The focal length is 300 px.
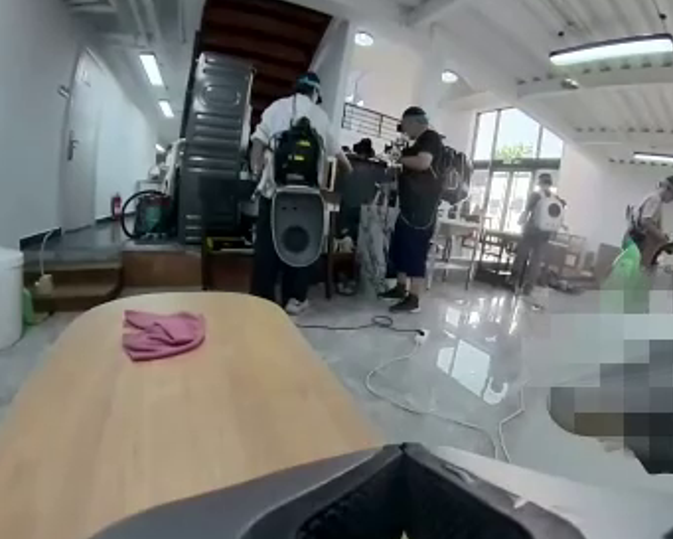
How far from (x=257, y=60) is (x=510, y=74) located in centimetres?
308.0

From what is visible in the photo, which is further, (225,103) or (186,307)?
(225,103)

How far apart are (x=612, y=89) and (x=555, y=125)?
153.1 centimetres

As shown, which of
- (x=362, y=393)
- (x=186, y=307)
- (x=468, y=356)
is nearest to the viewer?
(x=186, y=307)

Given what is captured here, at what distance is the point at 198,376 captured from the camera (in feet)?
1.427

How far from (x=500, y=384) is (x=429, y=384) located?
0.373 metres

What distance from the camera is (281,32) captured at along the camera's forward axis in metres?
2.761

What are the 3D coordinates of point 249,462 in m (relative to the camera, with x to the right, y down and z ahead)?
(-0.100, 0.202, 0.281)

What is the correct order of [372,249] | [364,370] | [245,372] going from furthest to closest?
[372,249]
[364,370]
[245,372]

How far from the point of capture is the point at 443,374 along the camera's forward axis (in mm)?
1310

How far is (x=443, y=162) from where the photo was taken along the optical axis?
2125mm

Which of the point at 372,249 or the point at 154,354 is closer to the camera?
the point at 154,354

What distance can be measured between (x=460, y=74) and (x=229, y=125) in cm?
257.8

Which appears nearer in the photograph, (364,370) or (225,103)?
(364,370)

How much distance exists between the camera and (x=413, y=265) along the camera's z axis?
232.0 centimetres

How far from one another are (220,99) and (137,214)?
138.4 cm

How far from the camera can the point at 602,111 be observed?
3028 millimetres

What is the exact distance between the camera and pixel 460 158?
2.206m

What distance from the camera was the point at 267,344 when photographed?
56.4 centimetres

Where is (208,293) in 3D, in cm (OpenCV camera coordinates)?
(-36.6, 6.2, 84.0)

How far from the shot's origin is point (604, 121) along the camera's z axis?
3.257 metres

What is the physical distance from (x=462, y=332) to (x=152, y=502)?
6.377 feet

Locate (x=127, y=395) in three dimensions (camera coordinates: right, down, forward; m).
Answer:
(-0.298, 0.165, 0.364)
